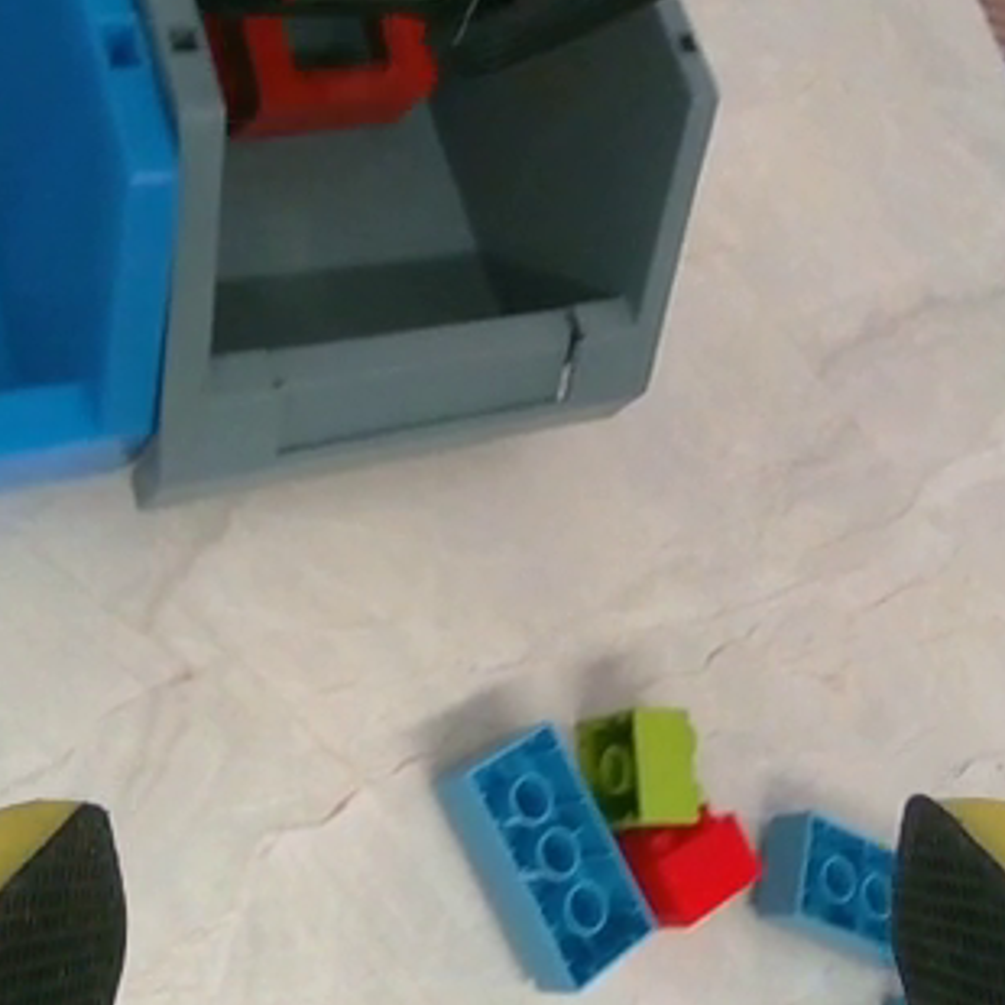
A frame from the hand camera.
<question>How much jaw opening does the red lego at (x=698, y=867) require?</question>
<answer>The true width of the red lego at (x=698, y=867) is 34 mm.</answer>
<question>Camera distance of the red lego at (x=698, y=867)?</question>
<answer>The red lego at (x=698, y=867) lies at roughly 351 mm from the camera.</answer>
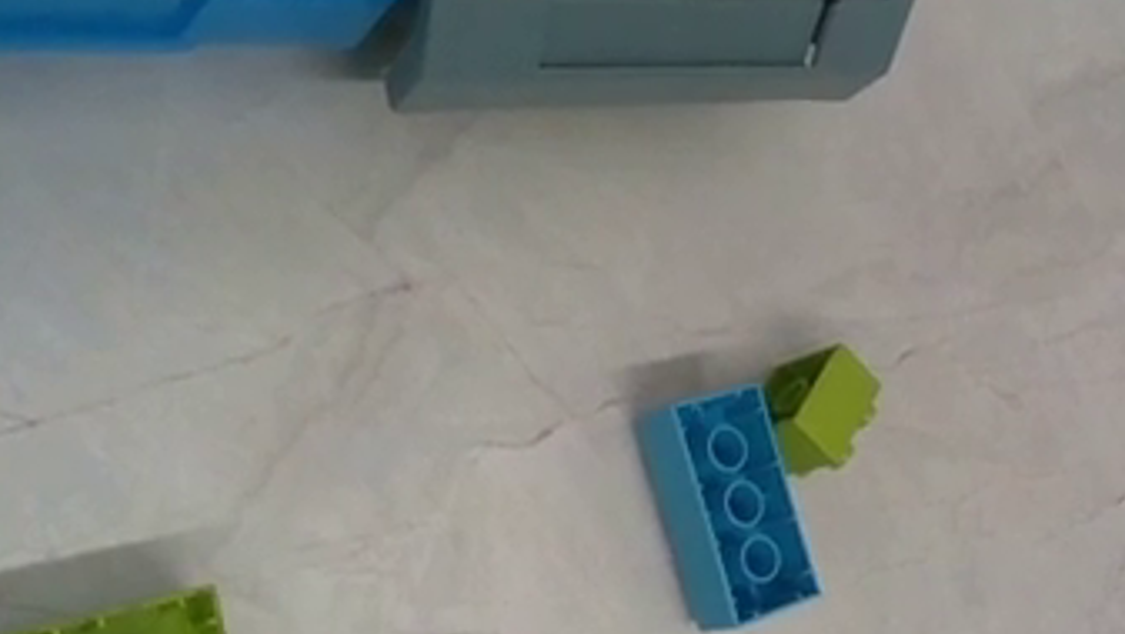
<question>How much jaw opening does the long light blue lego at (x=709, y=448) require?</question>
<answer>The true width of the long light blue lego at (x=709, y=448) is 37 mm.</answer>
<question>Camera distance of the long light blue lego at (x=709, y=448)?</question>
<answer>The long light blue lego at (x=709, y=448) lies at roughly 361 mm from the camera.</answer>
